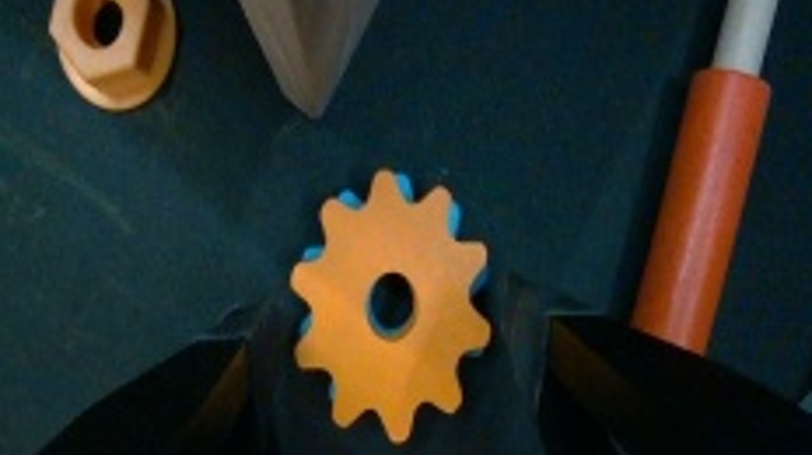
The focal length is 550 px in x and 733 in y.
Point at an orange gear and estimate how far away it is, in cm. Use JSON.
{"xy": [390, 369], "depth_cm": 14.3}
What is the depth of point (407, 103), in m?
0.159
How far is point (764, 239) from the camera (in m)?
0.163
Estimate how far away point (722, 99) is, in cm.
14.6
